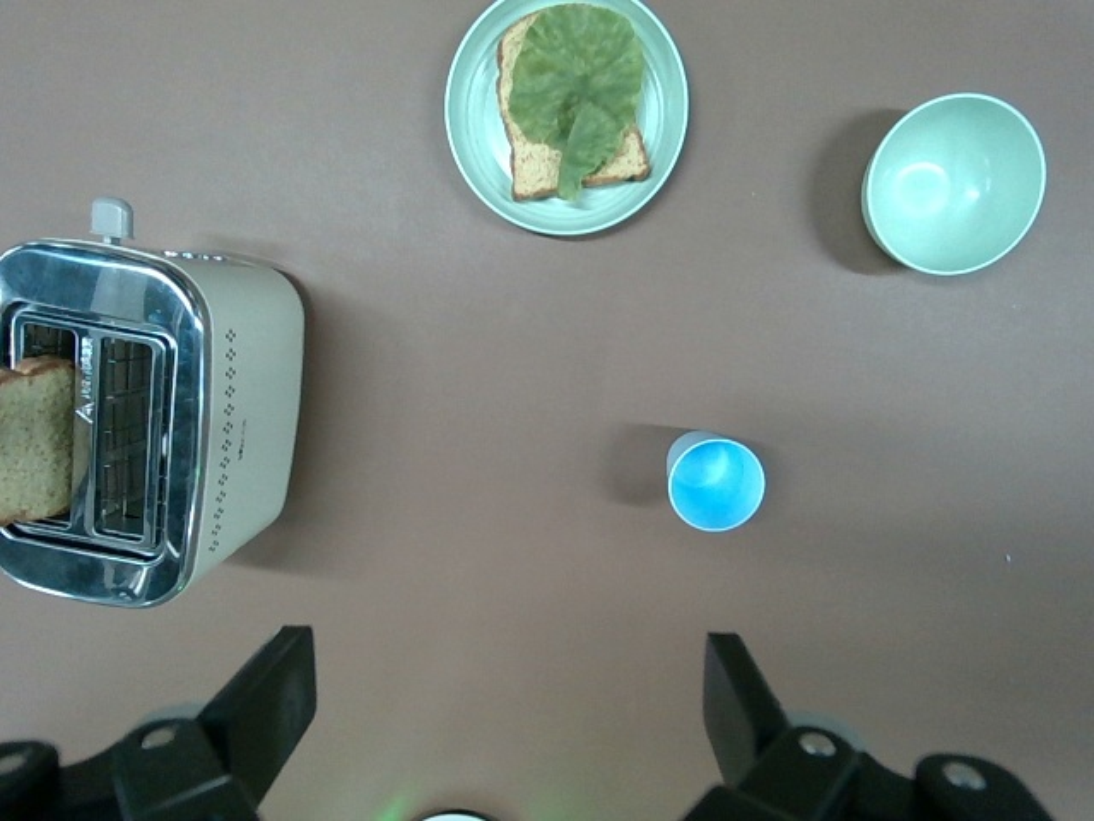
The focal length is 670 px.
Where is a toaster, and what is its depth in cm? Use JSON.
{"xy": [183, 341], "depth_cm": 43.3}
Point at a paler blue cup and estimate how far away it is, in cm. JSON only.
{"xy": [715, 478], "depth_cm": 60.4}
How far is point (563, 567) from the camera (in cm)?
63.7
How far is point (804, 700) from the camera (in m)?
0.654
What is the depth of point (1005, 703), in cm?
64.6
